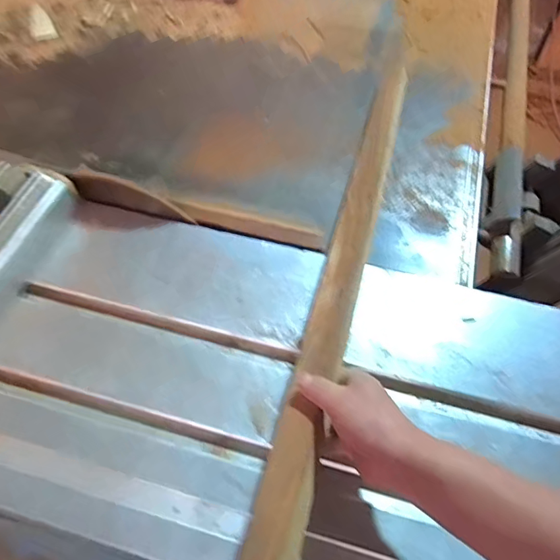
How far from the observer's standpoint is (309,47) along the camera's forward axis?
0.824 meters

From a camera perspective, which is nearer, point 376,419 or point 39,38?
point 376,419

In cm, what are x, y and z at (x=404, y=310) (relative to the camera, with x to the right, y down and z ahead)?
(15.7, 3.7, 54.7)

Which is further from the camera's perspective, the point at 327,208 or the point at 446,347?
the point at 327,208

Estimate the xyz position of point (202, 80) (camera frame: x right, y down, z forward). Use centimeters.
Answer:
(-13.8, -36.1, 80.1)

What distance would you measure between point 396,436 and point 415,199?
379 mm

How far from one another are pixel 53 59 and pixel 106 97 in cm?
15.4

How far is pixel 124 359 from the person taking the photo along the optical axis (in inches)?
22.00

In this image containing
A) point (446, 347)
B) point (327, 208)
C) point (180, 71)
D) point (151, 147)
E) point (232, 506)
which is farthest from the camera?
point (180, 71)

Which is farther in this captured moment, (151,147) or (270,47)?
(270,47)

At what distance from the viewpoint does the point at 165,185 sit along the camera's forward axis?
0.674 m

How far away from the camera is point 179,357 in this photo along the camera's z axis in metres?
0.553

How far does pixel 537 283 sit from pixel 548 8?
68.49 inches

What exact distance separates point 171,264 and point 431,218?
0.367m

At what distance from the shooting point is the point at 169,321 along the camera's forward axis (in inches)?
22.64

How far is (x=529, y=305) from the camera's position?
0.536 metres

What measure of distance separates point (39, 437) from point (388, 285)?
16.79 inches

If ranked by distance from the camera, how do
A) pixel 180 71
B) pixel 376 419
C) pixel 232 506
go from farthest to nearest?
1. pixel 180 71
2. pixel 232 506
3. pixel 376 419

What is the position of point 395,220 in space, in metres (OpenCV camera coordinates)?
(0.166, -0.085, 0.623)

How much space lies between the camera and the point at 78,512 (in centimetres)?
47.2

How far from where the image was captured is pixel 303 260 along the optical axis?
593 millimetres

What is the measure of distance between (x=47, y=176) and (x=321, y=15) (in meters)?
0.589

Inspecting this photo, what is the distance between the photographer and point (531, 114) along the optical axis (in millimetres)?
1872
